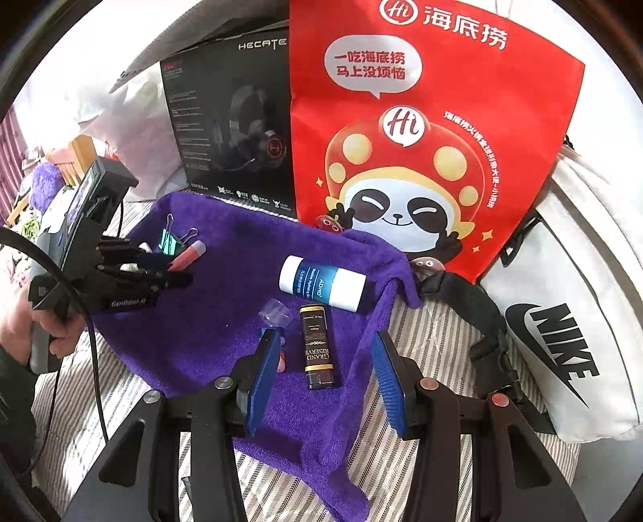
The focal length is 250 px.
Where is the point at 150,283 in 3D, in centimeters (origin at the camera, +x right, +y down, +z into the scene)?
(-15.4, 0.9, 17.6)

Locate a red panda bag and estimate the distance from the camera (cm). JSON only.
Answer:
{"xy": [421, 140], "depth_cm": 16.3}

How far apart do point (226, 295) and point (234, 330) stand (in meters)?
0.041

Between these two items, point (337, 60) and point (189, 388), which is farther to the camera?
point (189, 388)

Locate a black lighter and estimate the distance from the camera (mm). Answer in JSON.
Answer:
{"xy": [317, 347], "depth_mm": 202}

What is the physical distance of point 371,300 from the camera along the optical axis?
9.10 inches

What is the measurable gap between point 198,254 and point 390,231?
0.216 meters

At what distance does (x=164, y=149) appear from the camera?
0.284 m

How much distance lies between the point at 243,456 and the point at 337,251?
0.691 feet

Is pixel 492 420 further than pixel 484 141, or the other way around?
pixel 484 141

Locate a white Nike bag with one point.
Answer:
(571, 341)

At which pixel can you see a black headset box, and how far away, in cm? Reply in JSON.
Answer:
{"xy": [229, 133], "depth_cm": 24.3}

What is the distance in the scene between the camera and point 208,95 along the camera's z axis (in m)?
0.208

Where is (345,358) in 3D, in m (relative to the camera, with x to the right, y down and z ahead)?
(0.016, 0.074, 0.204)

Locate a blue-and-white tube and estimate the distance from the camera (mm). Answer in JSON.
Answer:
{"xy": [324, 283], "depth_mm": 214}

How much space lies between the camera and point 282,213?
1.041 ft

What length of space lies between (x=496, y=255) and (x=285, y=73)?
27.0 centimetres

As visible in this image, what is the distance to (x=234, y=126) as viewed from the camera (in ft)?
0.769

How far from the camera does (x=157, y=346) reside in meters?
0.200

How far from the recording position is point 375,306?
0.228 metres

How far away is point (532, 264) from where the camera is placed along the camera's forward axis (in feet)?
0.558

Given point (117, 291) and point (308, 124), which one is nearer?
point (117, 291)
